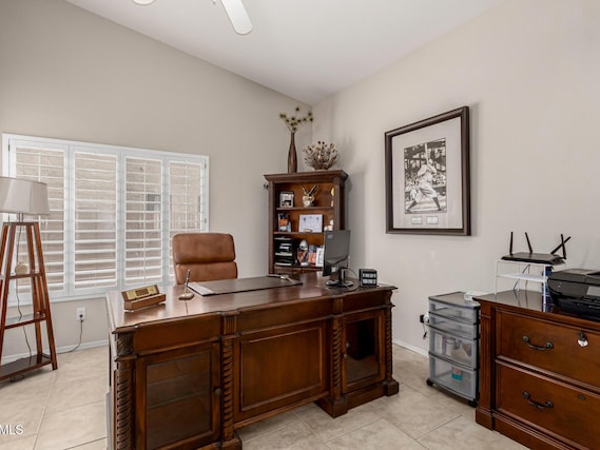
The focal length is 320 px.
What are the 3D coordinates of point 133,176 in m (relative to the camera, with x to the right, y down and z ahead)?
(-1.79, -0.52, 3.41)

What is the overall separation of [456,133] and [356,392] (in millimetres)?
2211

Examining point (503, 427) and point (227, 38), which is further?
point (227, 38)

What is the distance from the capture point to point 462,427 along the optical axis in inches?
81.7

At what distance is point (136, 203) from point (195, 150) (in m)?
0.93

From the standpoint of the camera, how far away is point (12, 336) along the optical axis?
2.88m

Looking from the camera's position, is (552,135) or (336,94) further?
(336,94)

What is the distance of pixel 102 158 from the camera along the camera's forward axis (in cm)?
326

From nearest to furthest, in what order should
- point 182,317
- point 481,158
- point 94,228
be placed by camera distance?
point 182,317
point 481,158
point 94,228

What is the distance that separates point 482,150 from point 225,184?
2743 mm

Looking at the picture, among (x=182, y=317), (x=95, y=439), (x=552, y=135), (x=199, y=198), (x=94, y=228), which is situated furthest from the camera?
(x=199, y=198)

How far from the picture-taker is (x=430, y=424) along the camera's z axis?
2.10m

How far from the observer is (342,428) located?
2.03 metres

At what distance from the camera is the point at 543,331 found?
6.02 ft

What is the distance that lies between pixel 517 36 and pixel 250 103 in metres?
2.85

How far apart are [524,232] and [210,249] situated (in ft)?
7.96

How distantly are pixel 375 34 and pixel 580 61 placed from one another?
153 centimetres

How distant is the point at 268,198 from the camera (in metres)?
4.26

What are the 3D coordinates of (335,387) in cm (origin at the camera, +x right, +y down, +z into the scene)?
(23, 106, 213)

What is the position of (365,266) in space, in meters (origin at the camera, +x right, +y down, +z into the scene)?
(0.75, 0.48, 3.81)

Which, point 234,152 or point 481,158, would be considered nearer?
point 481,158

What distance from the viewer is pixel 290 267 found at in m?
3.96

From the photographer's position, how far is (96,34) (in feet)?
10.6
